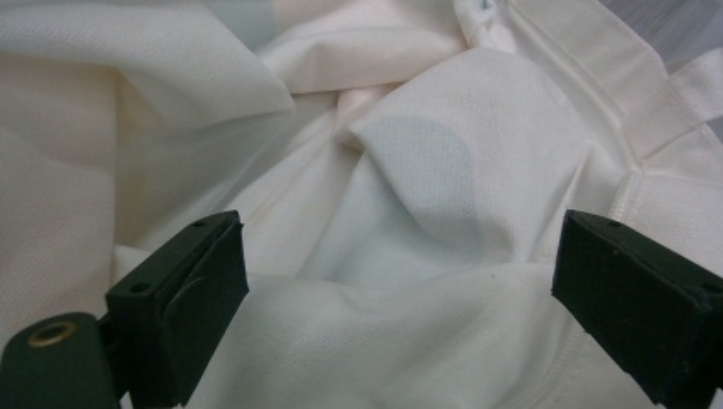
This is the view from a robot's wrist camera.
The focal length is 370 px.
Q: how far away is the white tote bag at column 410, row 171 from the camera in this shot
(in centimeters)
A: 14.3
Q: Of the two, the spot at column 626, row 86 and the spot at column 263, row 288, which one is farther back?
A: spot at column 626, row 86
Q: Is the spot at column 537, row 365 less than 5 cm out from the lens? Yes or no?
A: no
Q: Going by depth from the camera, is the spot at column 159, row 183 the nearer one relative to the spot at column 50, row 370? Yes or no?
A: no
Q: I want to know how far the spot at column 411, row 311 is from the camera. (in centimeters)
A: 11.2
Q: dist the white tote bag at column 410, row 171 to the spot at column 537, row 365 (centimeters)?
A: 7.8
